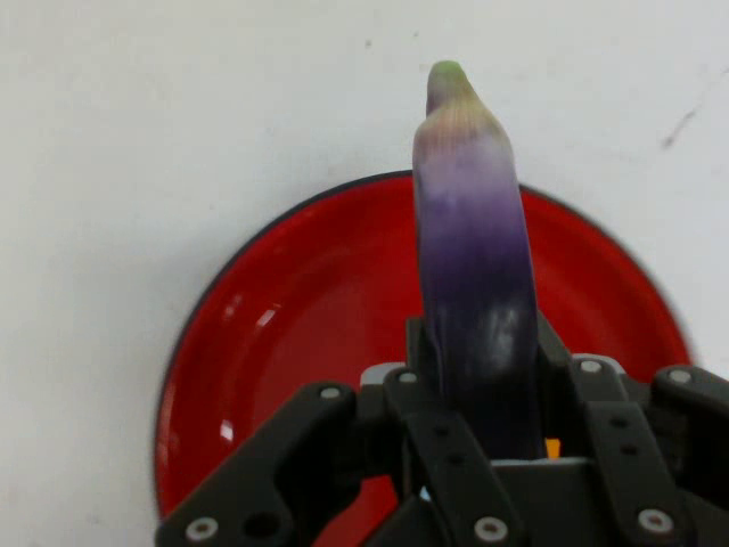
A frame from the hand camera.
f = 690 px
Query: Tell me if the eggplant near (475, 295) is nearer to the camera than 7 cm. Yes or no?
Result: No.
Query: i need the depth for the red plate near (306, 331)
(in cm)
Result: 33.3
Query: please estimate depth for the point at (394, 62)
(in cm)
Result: 35.2
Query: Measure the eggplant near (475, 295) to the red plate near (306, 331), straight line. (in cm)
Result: 18.8
